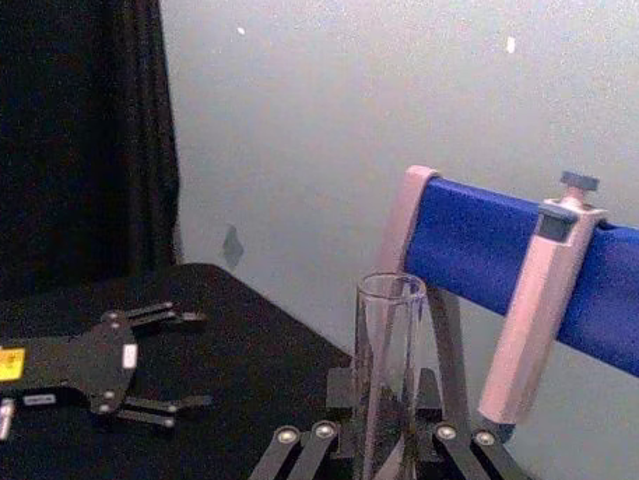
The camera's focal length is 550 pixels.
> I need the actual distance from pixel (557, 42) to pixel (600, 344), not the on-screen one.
23.4 cm.
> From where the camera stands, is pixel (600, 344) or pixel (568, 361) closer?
Pixel (600, 344).
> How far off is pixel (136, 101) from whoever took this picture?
94.6 cm.
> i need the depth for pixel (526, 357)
27.9 cm.
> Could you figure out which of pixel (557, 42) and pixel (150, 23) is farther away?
Pixel (150, 23).
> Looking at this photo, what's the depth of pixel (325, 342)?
70.3 cm.
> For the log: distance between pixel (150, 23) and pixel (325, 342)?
61.9 cm.
